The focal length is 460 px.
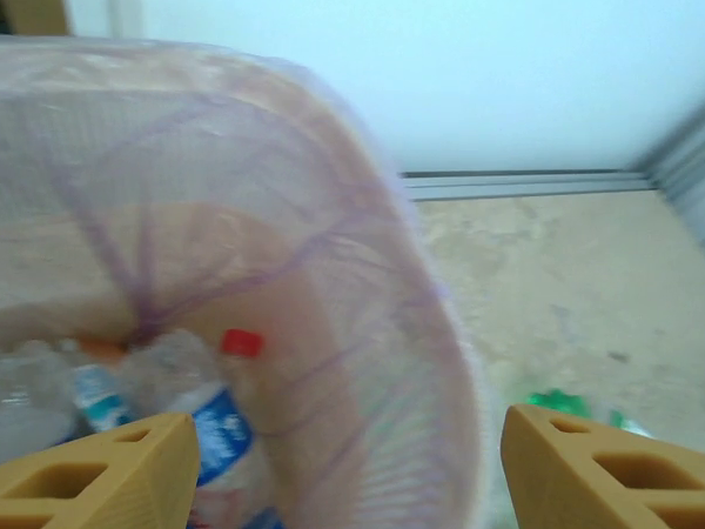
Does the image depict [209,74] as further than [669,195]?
No

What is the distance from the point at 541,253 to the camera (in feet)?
2.190

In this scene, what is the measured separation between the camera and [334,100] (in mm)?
223

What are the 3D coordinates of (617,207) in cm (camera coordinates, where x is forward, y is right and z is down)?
(78.6, 45.3, -9.7)

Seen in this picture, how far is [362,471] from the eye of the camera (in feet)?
0.749

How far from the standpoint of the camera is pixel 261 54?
1.621ft

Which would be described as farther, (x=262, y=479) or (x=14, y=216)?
(x=262, y=479)

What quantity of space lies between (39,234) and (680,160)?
1.021m

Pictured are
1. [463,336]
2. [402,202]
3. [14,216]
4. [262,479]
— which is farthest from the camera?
[262,479]

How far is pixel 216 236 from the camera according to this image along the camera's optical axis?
317mm

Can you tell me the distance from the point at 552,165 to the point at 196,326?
2.385 ft

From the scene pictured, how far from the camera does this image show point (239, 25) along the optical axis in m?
0.458

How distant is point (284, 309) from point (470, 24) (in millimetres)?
426

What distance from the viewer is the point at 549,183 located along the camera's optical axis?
767 millimetres

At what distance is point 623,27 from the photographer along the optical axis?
1.994 feet

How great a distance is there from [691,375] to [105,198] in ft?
2.403

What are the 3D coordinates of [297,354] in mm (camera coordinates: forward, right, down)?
(310, -37, 61)

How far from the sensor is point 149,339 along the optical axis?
15.27 inches

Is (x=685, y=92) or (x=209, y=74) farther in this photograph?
(x=685, y=92)

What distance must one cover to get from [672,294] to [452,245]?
0.372 m

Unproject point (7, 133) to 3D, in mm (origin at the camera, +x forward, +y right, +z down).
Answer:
(210, -163, -62)

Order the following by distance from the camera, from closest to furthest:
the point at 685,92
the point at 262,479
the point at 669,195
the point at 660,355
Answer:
the point at 262,479 < the point at 660,355 < the point at 685,92 < the point at 669,195

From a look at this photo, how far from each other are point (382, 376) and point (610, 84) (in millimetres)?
698
